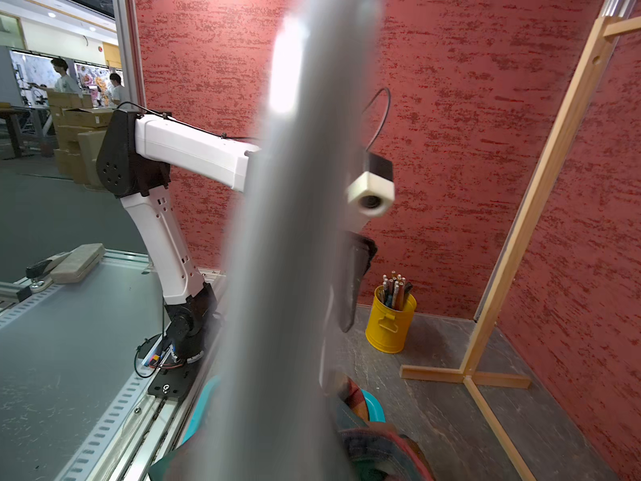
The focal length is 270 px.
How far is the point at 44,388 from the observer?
1.430 feet

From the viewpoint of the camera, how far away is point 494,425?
0.522 m

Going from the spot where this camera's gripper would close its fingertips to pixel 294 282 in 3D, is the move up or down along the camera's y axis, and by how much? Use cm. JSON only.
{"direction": "up", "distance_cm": 4.0}

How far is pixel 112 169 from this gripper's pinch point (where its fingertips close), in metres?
0.436

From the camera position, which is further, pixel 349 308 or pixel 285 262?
pixel 349 308

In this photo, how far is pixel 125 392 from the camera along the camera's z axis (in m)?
0.459

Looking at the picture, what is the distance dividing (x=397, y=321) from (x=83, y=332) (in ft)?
2.282

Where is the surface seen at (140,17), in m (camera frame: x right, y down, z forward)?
(-0.421, -0.485, 0.578)

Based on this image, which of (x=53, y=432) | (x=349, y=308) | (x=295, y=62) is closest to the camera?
(x=295, y=62)

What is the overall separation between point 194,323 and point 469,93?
748 mm

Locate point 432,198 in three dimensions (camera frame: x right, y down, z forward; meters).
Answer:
(0.288, -0.104, 0.741)

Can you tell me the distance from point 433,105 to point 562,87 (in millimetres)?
268

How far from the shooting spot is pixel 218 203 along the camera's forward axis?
750mm

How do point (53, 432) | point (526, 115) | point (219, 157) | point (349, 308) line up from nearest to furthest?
point (349, 308)
point (219, 157)
point (53, 432)
point (526, 115)

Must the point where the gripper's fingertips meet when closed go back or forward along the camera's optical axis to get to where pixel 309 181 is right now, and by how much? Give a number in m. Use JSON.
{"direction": "back", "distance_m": 0.033}

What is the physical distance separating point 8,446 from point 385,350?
0.679 m

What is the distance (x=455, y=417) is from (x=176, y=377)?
55.5 centimetres

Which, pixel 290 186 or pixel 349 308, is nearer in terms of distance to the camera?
pixel 290 186

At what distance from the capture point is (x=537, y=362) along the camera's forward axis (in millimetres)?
695

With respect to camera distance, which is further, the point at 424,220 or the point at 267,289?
the point at 424,220

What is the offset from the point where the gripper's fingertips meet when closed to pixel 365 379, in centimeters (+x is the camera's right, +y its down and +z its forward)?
(9.9, 22.0, 48.4)

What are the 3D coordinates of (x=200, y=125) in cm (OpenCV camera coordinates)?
(-31.4, -27.9, 66.8)

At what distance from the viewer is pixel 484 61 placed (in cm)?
62.4

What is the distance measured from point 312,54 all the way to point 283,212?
34mm

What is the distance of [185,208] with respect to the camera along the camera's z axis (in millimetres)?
757

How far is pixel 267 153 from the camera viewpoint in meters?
0.063

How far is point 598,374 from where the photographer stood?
563 millimetres
